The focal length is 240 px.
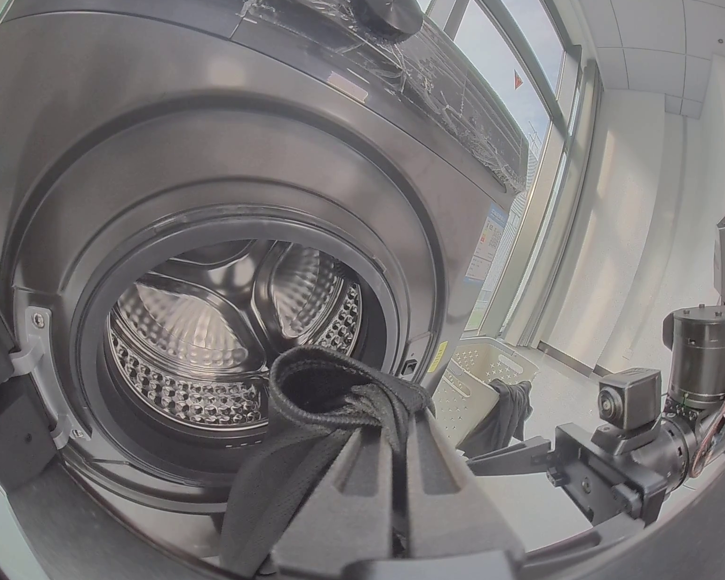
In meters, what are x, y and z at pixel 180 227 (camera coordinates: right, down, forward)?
(-0.115, -0.037, 0.132)

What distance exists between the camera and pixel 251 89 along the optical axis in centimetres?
11.3

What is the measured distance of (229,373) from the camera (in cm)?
50.5

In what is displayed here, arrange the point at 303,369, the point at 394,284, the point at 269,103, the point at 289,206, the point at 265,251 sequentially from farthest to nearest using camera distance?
the point at 265,251 → the point at 394,284 → the point at 289,206 → the point at 269,103 → the point at 303,369

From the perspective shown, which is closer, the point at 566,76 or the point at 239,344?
the point at 239,344

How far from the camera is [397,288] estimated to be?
262 mm

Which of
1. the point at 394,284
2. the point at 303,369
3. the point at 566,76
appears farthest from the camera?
the point at 566,76

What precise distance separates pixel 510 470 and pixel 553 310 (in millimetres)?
2413

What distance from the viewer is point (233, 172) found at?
14.0 centimetres

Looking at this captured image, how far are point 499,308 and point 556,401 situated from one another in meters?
0.865

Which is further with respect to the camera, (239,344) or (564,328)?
(564,328)

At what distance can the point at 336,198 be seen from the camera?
0.185 meters

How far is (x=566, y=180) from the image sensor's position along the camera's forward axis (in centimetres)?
153.4

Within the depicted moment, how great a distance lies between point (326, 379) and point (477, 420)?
66.9 centimetres

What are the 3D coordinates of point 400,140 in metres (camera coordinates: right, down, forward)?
(0.028, -0.122, 0.176)

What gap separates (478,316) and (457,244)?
5.878 feet

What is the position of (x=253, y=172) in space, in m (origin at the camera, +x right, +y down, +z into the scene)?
(-0.075, -0.077, 0.146)

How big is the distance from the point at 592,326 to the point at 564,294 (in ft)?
1.301

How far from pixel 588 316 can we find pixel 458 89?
8.076ft

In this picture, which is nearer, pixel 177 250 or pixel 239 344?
pixel 177 250

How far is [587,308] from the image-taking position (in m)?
1.641

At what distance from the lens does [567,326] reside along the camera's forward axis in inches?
70.36

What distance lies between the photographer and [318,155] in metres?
0.160
